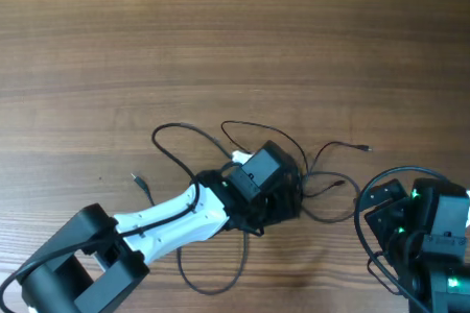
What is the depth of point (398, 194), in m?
0.674
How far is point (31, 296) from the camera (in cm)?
47.6
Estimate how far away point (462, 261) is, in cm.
54.2
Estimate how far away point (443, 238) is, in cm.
53.7
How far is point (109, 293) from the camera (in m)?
0.448
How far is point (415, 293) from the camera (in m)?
0.507
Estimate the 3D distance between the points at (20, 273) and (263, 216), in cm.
40.2
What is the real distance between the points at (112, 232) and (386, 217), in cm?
40.3
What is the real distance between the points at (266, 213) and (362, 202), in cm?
14.3
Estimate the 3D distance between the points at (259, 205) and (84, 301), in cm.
35.2
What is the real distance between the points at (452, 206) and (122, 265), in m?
0.367
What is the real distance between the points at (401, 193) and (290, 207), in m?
0.161
